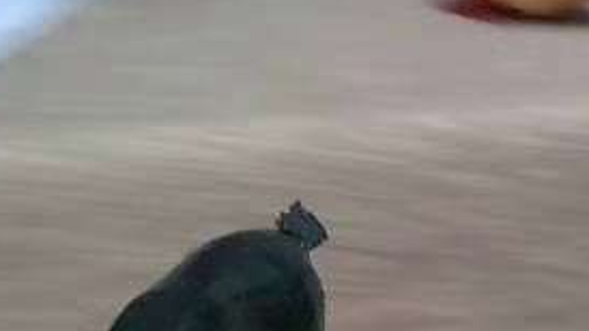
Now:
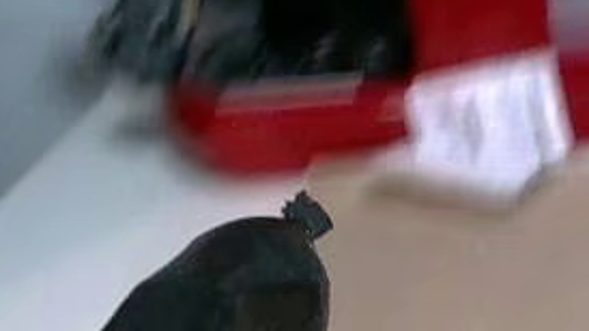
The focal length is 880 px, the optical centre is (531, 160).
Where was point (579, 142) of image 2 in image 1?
out of view
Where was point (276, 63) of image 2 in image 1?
out of view
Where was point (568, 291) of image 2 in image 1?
out of view
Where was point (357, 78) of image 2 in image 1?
out of view
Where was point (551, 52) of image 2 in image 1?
out of view
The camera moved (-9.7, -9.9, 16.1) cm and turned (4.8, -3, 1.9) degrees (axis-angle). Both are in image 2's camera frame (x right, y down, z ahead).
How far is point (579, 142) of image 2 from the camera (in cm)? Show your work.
Match in image 1: out of view, so can't triangulate
Depth: about 43.7 cm
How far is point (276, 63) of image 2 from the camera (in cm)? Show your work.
Match in image 1: out of view, so can't triangulate
Depth: about 44.1 cm
